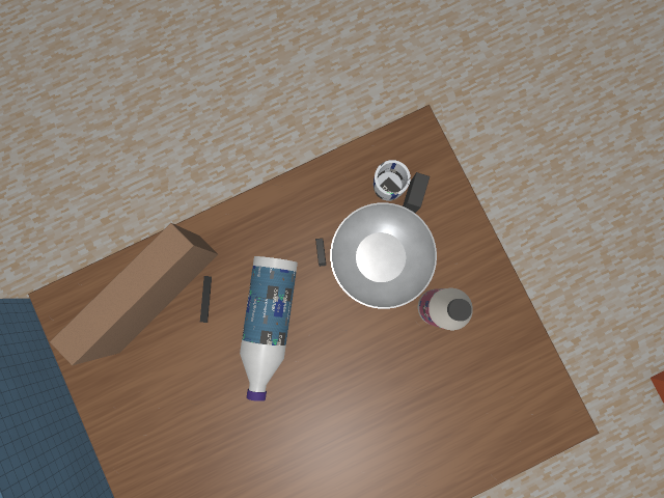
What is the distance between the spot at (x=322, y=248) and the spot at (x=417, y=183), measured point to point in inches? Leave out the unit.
7.1

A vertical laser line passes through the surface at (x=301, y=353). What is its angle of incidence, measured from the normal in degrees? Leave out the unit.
0

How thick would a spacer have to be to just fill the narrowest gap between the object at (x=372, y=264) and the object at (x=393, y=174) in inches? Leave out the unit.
0.4

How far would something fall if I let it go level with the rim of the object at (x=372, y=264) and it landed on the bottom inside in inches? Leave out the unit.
1.7

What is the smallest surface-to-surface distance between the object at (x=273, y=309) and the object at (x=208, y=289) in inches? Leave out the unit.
2.8

